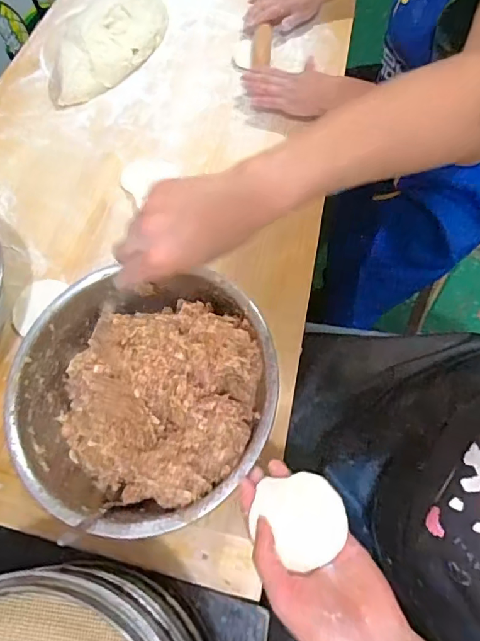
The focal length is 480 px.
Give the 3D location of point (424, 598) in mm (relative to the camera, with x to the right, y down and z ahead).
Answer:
(132, 193, 385)

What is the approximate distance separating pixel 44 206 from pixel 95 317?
9.14 inches

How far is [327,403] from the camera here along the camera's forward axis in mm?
615

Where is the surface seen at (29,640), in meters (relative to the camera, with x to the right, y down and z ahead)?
(-0.142, 0.209, 0.359)

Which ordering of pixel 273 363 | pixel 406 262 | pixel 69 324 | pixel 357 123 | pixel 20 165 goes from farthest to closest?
pixel 406 262 > pixel 20 165 > pixel 69 324 > pixel 273 363 > pixel 357 123

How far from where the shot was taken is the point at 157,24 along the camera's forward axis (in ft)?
2.560

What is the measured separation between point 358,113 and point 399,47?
18.89 inches

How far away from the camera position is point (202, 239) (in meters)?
0.341

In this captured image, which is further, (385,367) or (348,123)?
(385,367)

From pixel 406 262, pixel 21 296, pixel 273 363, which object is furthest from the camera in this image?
pixel 406 262

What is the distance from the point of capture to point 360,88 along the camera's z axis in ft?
2.092

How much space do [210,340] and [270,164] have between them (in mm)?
207

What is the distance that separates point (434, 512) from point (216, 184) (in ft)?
0.914

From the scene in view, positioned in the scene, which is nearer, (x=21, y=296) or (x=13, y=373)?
(x=13, y=373)

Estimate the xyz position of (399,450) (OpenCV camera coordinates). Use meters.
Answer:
(0.151, 0.117, 0.484)

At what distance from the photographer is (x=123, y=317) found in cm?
54.7

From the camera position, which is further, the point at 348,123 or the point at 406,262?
the point at 406,262

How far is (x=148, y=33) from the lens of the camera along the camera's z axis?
77.0 cm

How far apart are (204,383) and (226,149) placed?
15.43 inches

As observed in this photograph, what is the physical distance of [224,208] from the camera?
338 millimetres

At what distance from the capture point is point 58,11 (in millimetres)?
858

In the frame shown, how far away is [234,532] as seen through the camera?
1.735 feet

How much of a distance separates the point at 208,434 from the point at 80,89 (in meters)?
0.611
